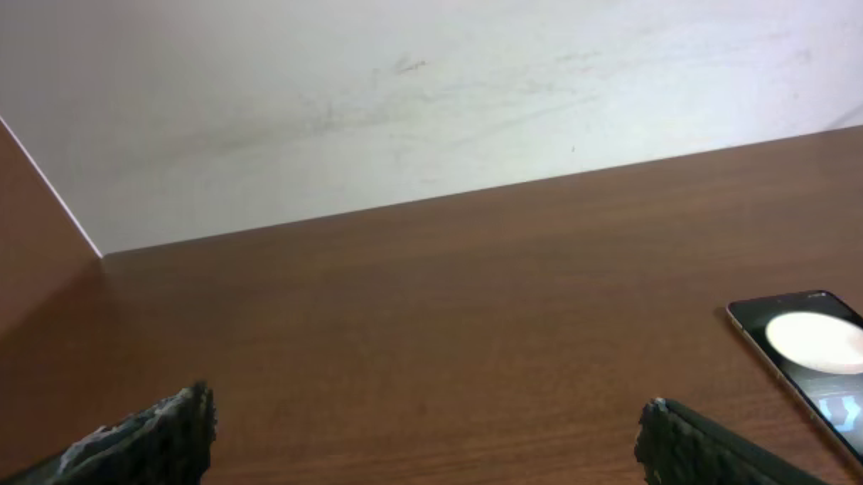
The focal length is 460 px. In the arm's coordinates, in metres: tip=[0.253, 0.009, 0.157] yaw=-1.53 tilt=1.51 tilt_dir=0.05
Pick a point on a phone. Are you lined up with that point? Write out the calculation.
Phone: pixel (825, 349)
Going straight down, the gripper lands: below the image
Error right in the image ~ 0.218 m
Error up in the image ~ 0.156 m
Image right, in the arm's axes = (cos(yaw), sin(yaw)) = (cos(-1.53), sin(-1.53)) = (0.041, -0.999)
Image up, in the arm's axes = (-sin(yaw), cos(yaw)) = (0.999, 0.041)
Move = error right * image right + error up * image up = 0.218 * (0.041, -0.999) + 0.156 * (0.999, 0.041) = (0.165, -0.211) m
Target = tip + move = (0.253, 0.009) + (0.165, -0.211) = (0.418, -0.202) m
Distance to move = sqrt(0.165**2 + (-0.211)**2) = 0.268 m
Lined up (within 0.02 m)? 0.268 >= 0.02, so no
